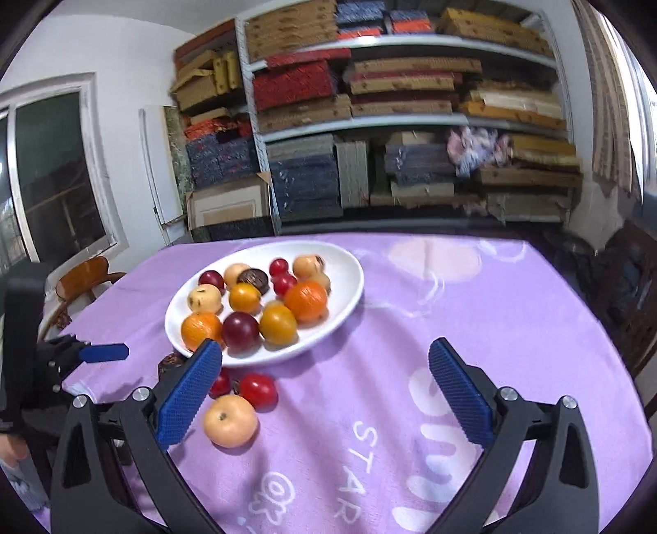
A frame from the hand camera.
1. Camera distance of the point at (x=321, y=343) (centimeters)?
roughly 24 cm
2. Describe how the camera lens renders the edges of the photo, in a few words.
Wide-angle, with curved fisheye distortion
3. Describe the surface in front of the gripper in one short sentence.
It is a table covered with a light purple cloth printed with white designs.
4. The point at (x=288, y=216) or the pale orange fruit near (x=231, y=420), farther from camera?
the point at (x=288, y=216)
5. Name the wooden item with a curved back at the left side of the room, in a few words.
A wooden chair
